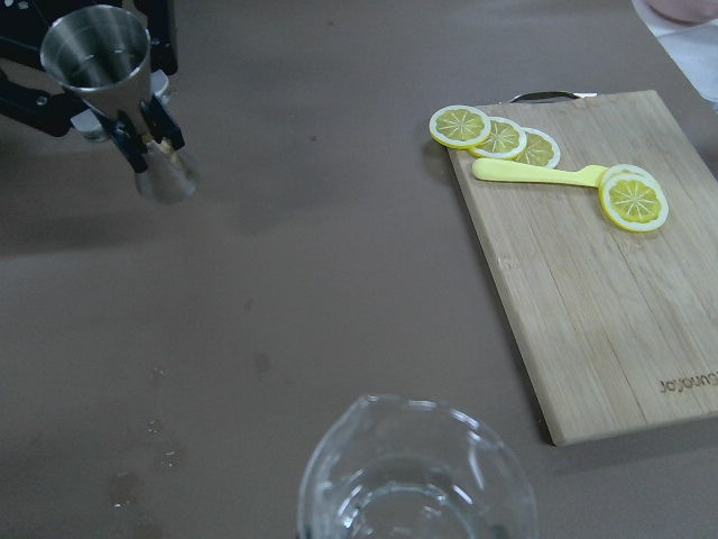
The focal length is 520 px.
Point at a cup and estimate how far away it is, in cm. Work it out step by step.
Location: (402, 468)
Endpoints: (306, 467), (521, 467)
Size in the image = 521 - 306 = 215 px
Actual size ≈ 14.7 cm
Distance = focal length · actual size / size in the image = 520 · 14.7 / 215 = 35.6 cm
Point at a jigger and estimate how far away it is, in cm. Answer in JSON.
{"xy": [95, 47], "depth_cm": 24.8}
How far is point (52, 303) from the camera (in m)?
0.404
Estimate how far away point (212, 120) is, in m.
0.518
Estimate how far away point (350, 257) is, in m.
0.440
